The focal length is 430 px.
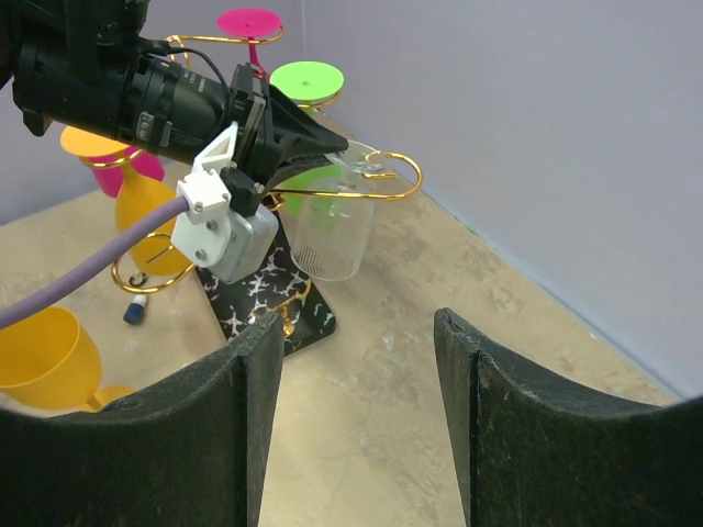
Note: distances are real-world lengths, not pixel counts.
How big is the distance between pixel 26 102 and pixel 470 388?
0.881ft

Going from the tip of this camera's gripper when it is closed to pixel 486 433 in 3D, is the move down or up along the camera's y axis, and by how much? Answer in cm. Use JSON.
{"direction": "down", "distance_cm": 1.8}

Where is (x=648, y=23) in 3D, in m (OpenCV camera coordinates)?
(0.283, -0.240, 0.416)

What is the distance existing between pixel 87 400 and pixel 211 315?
0.20 m

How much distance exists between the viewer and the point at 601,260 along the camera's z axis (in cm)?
57.0

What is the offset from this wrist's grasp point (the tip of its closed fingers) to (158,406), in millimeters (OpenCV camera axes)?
(-32, 7, -78)

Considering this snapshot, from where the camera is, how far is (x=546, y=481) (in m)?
0.06

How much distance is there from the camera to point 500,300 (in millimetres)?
633

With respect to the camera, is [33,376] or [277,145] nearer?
[277,145]

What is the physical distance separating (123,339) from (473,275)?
0.51 metres

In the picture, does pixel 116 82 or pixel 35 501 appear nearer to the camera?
pixel 35 501

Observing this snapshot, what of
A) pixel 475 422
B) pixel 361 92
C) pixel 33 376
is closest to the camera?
pixel 475 422

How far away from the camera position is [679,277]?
49.8cm

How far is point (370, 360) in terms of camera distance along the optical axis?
1.850ft

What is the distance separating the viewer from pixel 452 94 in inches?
25.50

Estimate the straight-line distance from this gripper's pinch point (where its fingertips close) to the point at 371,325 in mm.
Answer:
453

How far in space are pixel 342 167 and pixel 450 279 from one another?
1.157ft

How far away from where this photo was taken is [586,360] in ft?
1.88

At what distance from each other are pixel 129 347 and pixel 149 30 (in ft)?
1.69

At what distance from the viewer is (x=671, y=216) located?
18.76 inches

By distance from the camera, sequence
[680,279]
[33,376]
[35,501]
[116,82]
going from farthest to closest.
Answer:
[680,279], [33,376], [116,82], [35,501]

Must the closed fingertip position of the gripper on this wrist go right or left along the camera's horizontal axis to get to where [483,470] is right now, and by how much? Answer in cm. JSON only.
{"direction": "right", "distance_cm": 2.8}

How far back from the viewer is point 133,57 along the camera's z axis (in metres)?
0.23

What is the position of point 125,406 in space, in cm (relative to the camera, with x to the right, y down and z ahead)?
(-3.9, 2.3, 7.1)

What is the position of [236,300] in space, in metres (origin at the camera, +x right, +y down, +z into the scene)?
(-0.169, 0.043, 0.595)

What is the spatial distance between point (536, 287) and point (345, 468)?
0.39 metres

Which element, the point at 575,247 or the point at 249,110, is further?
the point at 575,247
